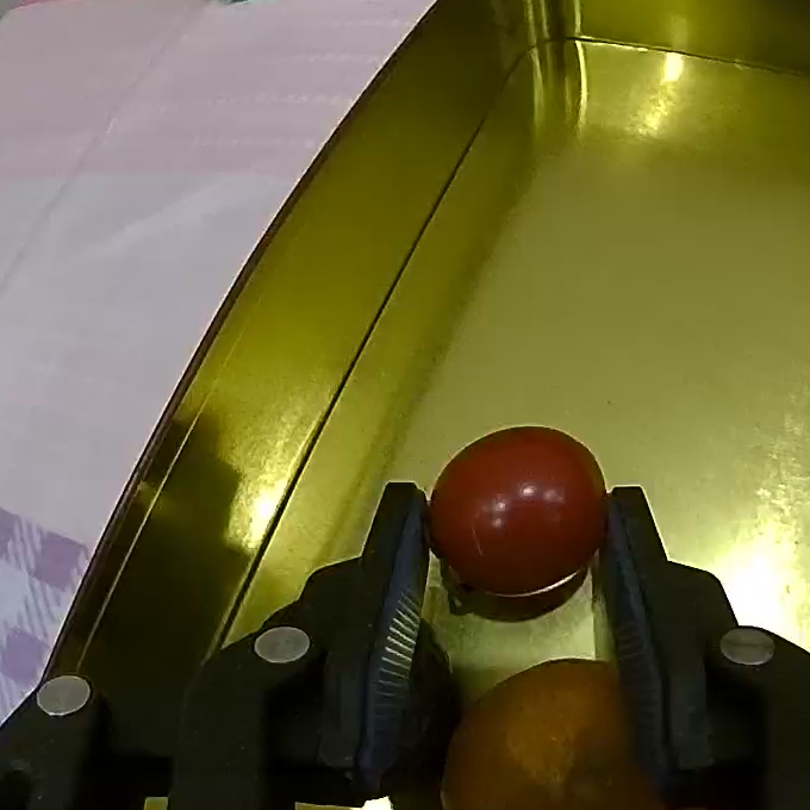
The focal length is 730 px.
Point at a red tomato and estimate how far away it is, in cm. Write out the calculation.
Pixel: (518, 506)
Edge pixels: (430, 523), (604, 523)
Span in the image = 604 - 430 = 174 px
Actual span: about 2.7 cm
Distance from the camera = focal length * actual span / span in the image = 730 * 2.7 / 174 = 11.3 cm
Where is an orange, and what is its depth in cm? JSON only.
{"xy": [566, 790], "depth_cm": 8.5}
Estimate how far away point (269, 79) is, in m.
0.236
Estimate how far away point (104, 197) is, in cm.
21.6
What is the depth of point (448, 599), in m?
0.133
